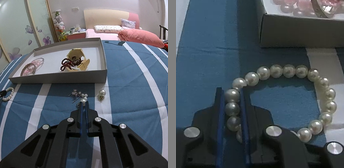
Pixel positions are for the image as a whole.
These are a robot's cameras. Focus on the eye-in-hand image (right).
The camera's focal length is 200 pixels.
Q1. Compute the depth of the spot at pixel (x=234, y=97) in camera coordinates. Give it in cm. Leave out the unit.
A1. 12.7

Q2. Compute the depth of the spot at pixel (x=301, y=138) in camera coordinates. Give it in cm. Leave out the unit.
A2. 11.9

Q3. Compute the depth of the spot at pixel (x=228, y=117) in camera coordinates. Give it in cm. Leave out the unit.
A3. 12.5

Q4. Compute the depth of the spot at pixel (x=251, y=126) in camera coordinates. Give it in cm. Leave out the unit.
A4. 9.0

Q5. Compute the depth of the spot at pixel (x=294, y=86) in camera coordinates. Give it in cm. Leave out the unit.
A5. 14.2

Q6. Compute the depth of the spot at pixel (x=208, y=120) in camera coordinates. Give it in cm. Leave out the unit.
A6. 9.3

